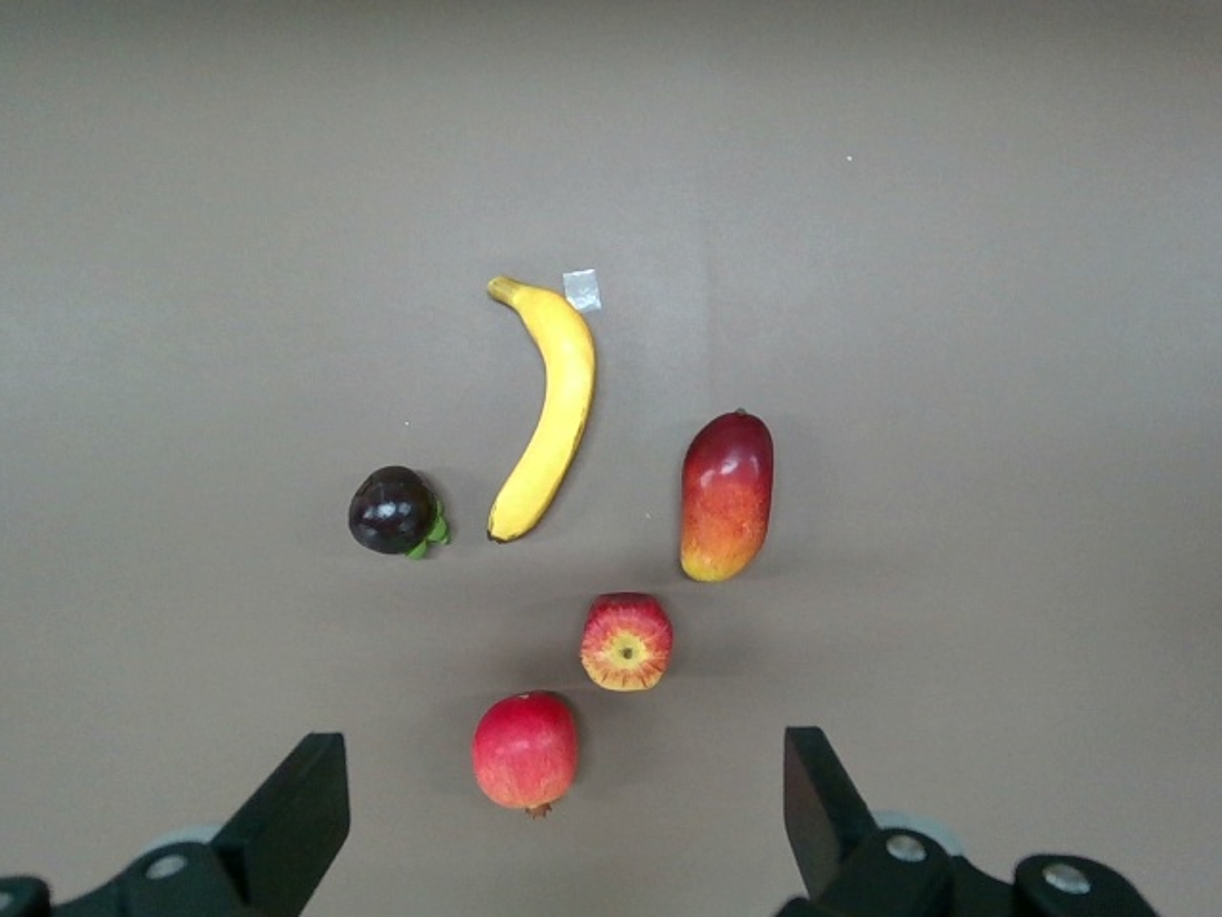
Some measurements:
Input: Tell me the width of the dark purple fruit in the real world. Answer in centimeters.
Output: 6.2
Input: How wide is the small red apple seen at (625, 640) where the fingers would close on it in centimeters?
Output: 6.0
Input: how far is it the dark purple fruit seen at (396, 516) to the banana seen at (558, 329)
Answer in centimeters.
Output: 17.0
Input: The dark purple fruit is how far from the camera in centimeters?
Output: 50.7
